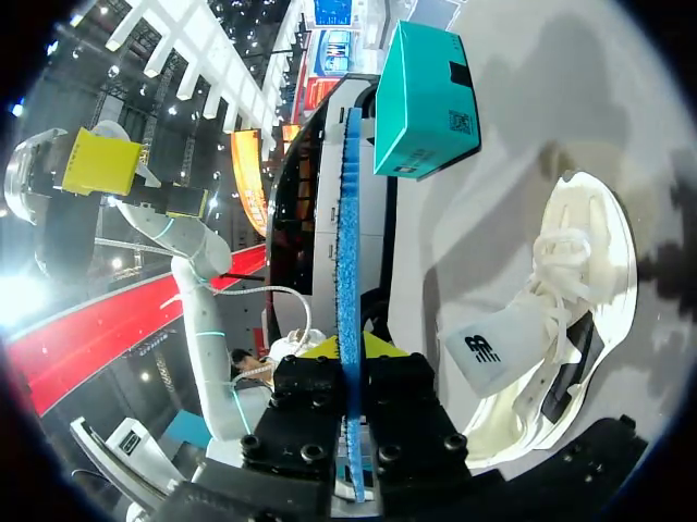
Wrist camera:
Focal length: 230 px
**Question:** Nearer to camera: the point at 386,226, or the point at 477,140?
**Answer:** point at 477,140

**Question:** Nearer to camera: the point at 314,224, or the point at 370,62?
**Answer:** point at 314,224

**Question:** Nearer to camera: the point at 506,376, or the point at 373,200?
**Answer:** point at 506,376

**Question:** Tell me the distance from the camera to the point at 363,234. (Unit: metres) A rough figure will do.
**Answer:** 2.6

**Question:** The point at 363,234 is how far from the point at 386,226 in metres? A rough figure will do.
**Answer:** 0.3

